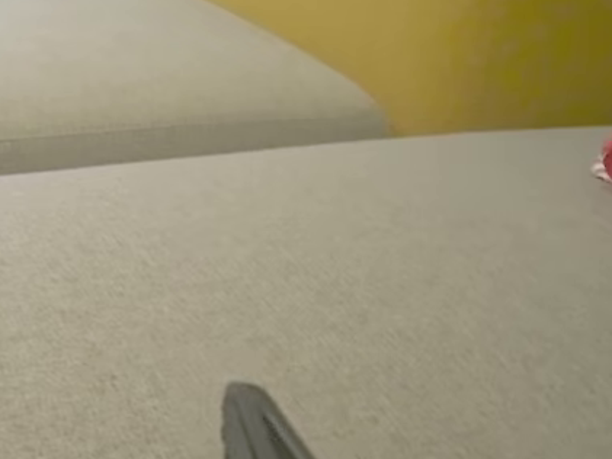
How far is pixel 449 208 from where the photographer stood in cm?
44.3

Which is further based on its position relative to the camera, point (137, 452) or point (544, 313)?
point (544, 313)

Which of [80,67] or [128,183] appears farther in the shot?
[80,67]

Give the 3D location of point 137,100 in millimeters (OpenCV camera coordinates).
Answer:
(-154, -122, 676)

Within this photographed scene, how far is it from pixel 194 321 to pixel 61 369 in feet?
0.209

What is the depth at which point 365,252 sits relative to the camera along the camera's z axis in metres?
0.377

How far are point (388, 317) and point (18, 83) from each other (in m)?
0.479

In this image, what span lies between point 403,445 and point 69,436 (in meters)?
0.115

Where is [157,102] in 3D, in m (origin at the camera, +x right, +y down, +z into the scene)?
(-0.136, -0.120, 0.682)

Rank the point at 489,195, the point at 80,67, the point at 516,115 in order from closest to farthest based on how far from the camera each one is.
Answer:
the point at 489,195
the point at 80,67
the point at 516,115

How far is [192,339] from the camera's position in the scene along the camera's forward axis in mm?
287

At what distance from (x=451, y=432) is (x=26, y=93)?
51.8 centimetres

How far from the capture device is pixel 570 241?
16.64 inches

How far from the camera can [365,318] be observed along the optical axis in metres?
0.323

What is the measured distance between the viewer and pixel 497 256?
395 millimetres

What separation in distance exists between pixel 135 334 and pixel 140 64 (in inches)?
20.12

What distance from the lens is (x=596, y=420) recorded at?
0.293 metres

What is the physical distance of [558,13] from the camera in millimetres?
783

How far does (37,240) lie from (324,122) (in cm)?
45.6

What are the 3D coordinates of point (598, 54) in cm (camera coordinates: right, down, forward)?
(26.6, -16.1, 82.0)

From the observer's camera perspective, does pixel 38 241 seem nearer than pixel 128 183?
Yes

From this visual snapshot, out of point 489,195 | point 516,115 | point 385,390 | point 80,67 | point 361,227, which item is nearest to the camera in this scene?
point 385,390

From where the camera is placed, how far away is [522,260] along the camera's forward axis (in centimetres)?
39.3
